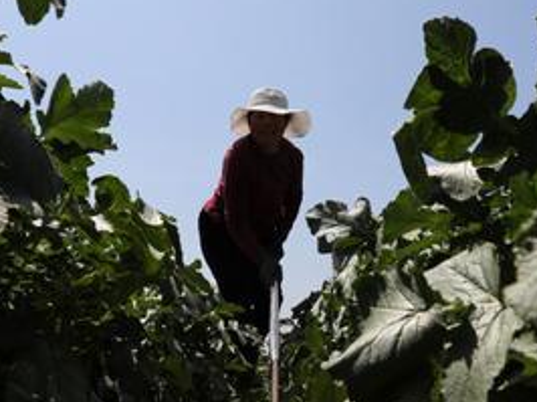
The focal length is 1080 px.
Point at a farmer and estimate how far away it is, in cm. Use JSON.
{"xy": [255, 205], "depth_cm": 468.4}
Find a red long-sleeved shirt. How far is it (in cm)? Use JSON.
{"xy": [257, 194], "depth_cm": 467.5}
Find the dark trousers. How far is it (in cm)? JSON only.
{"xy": [235, 273], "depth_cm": 478.2}
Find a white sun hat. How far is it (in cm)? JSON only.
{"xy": [271, 108], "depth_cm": 468.8}
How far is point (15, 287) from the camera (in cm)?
212.4
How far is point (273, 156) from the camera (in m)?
4.78
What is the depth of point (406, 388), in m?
1.67
